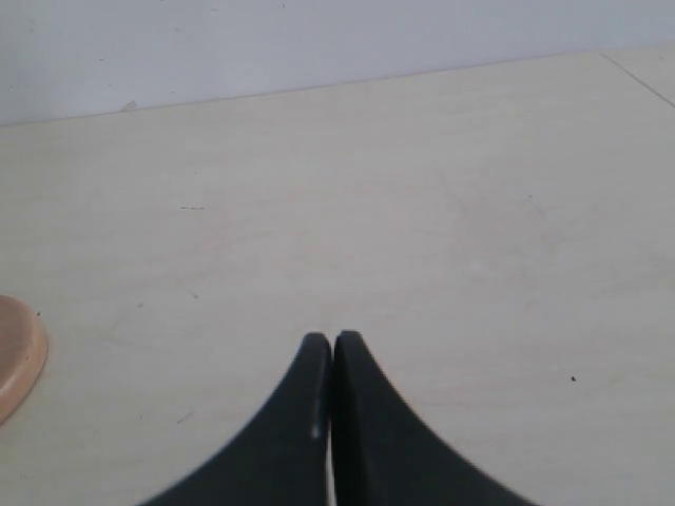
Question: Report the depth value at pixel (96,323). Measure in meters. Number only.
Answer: 0.364

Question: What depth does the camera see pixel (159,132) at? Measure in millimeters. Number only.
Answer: 597

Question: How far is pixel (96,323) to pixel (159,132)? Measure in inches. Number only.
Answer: 11.6

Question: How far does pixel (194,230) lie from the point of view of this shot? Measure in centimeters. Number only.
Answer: 43.9

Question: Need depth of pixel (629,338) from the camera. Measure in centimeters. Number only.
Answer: 30.6

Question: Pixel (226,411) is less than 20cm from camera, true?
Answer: No

